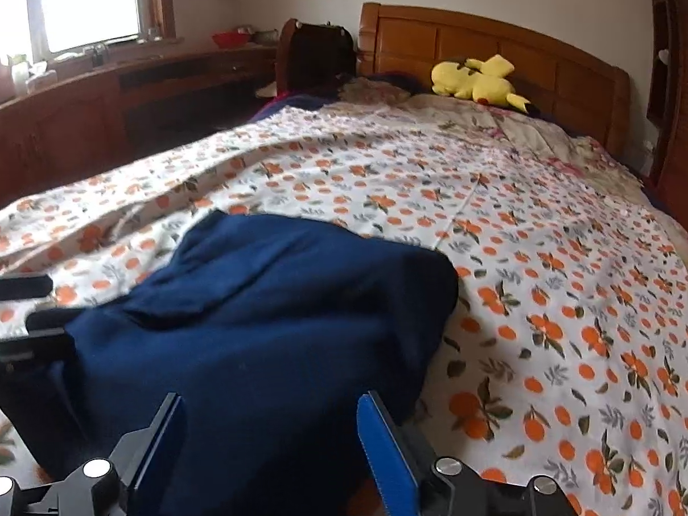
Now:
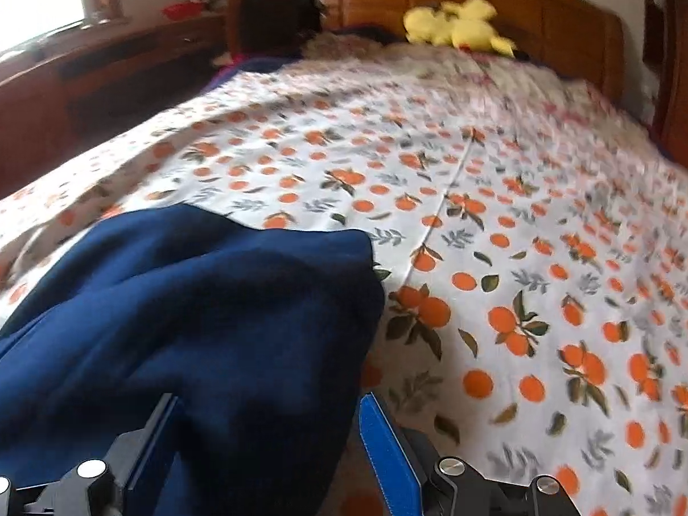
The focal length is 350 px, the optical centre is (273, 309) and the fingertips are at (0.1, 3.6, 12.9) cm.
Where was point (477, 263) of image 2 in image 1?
[471, 262]
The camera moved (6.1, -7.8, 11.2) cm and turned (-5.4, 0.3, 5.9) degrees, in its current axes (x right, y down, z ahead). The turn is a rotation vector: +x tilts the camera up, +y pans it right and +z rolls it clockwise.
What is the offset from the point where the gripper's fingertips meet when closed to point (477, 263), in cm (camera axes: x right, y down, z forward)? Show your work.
In image 1: (471, 262)
Lens distortion: too large to triangulate
Estimated depth ≈ 25.6 cm
Right of the camera ≈ 17.0 cm
Down from the camera ≈ -3.8 cm
Offset = (right, down, depth) - fingertips = (17.0, -3.8, 25.6) - (0.1, 3.6, 12.9) = (16.9, -7.4, 12.7) cm
Between the fingers? no
